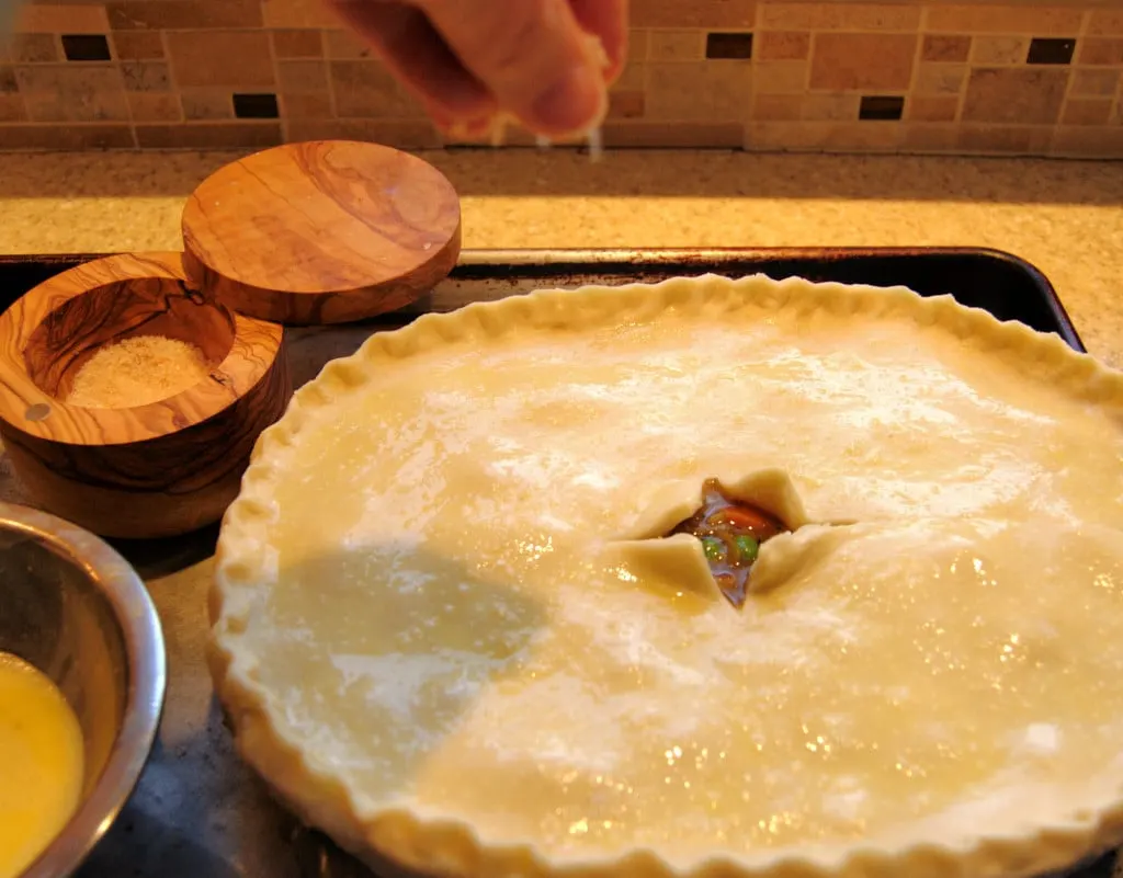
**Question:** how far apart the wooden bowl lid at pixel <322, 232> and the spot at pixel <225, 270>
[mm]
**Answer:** 39 millimetres

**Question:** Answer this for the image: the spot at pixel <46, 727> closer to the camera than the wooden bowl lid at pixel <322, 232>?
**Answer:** Yep

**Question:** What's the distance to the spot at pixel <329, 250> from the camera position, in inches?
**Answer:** 23 inches

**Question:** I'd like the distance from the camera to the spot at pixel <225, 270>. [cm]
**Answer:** 56 centimetres

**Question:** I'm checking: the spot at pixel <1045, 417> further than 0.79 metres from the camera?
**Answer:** Nope

